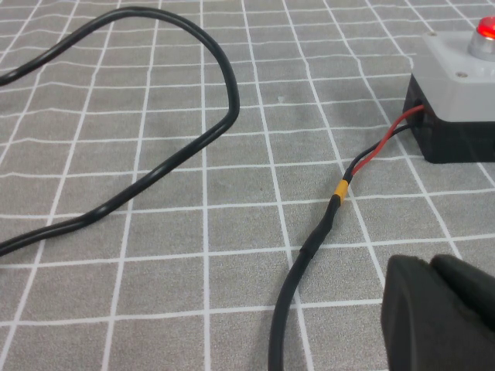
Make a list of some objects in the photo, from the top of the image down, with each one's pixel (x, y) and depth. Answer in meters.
- black cable: [315, 239]; 0.279 m
- black cable: [12, 244]; 0.283 m

